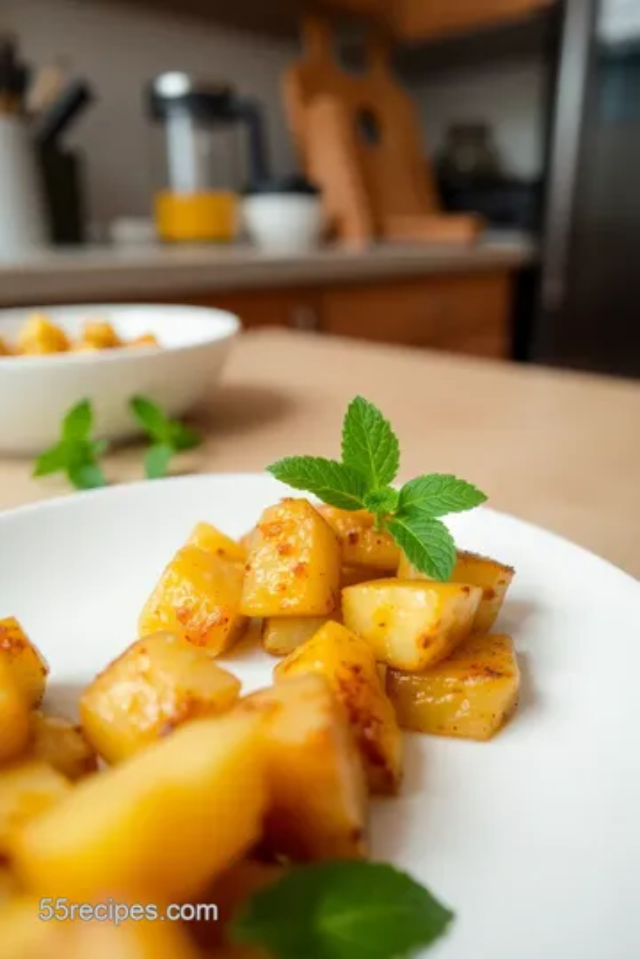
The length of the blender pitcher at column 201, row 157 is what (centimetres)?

about 21.1 cm

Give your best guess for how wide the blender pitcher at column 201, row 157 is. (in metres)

about 0.147 m

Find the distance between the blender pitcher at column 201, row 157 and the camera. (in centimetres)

about 180.0 cm

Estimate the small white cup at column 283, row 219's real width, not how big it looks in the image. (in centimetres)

about 10.5 cm

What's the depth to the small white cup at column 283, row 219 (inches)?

about 68.5 in

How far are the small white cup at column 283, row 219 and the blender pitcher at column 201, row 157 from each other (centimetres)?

about 15.8 cm

